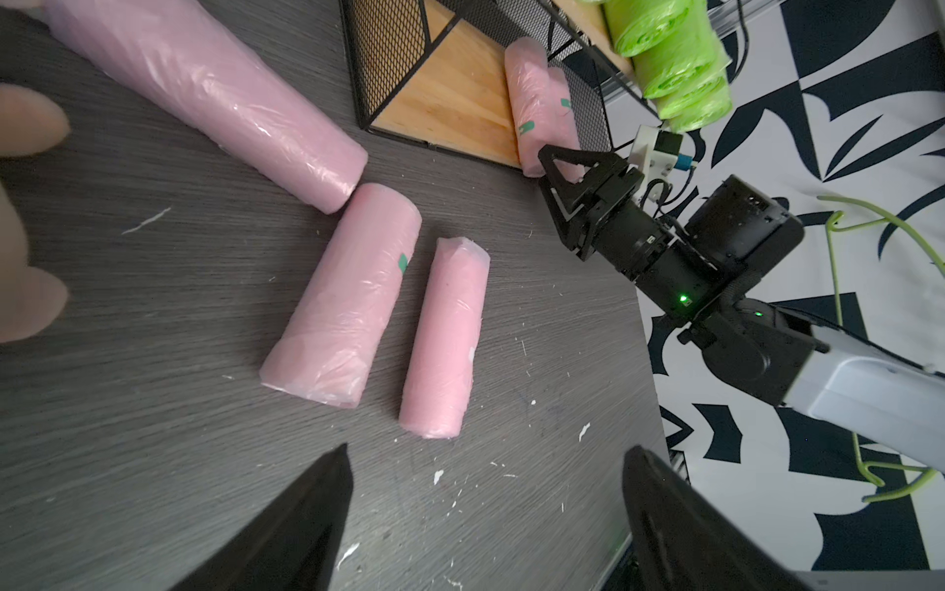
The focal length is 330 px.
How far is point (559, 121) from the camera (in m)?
0.406
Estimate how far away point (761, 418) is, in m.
0.586
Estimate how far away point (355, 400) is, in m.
0.187
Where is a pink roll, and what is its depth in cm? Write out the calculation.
Location: (155, 44)
Opposite edges: (183, 121), (236, 39)
Size in the image = sqrt((236 - 183)^2 + (121 - 39)^2) = 98 px
Actual size ≈ 4.8 cm
Distance = focal length * actual size / size in the image = 330 * 4.8 / 98 = 16.2 cm
